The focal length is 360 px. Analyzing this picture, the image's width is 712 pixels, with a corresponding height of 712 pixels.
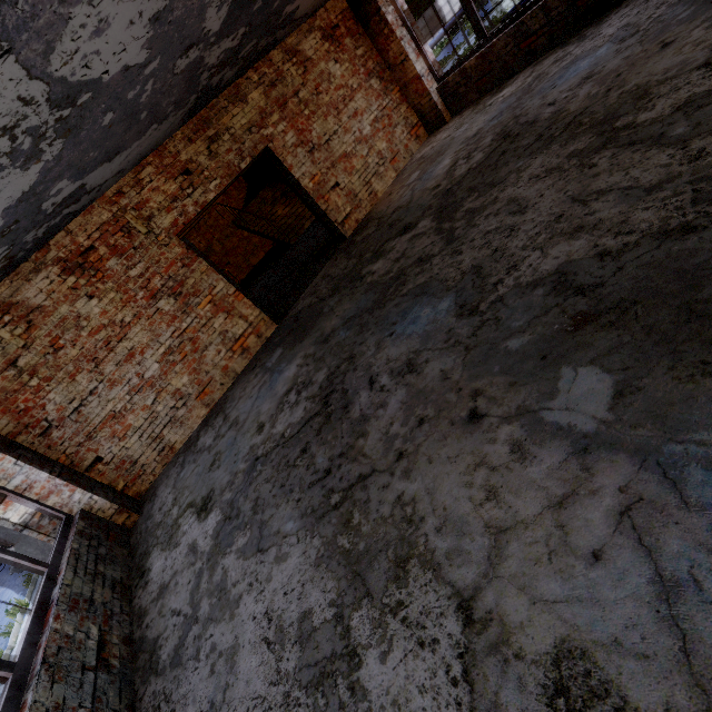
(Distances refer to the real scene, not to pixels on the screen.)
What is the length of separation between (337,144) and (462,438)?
7042mm

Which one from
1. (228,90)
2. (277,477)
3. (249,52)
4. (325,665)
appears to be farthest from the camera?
(228,90)

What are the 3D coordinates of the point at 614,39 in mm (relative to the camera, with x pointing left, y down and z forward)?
(-3360, -4112, 4625)

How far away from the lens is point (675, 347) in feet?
5.54

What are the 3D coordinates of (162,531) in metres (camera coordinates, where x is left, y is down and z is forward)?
(2.30, 2.09, 4.24)

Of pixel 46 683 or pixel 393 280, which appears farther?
pixel 393 280

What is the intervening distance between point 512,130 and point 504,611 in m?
5.71

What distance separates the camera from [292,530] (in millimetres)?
2693

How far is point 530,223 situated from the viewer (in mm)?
3201

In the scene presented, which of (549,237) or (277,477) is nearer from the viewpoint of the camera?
(549,237)

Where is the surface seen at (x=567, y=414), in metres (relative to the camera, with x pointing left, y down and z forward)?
(-1.09, 0.30, 1.83)

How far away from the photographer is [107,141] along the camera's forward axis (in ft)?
13.2

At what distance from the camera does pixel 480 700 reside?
1.35m

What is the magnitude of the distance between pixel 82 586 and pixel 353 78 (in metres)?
9.23

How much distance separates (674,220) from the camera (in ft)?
7.09

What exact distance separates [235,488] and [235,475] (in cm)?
22

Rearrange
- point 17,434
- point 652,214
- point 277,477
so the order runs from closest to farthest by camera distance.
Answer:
point 652,214, point 277,477, point 17,434

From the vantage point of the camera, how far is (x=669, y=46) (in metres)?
3.56

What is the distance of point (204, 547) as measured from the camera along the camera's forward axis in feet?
11.1

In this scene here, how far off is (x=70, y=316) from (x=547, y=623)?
20.4 feet

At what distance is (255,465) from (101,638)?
70.2 inches

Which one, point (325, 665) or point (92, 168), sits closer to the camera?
point (325, 665)

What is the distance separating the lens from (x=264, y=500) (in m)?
3.21
